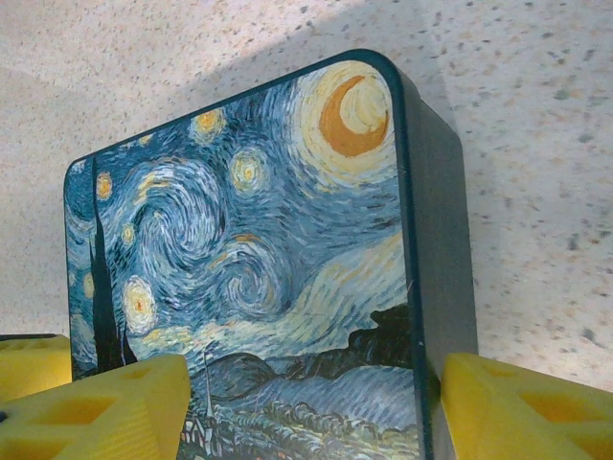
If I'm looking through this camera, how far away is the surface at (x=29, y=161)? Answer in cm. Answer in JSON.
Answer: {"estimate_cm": 39.5}
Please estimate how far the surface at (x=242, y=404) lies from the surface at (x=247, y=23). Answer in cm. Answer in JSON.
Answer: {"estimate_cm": 20.1}
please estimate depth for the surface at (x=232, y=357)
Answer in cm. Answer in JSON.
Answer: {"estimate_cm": 11.9}
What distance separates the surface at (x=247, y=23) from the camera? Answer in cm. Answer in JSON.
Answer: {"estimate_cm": 21.5}
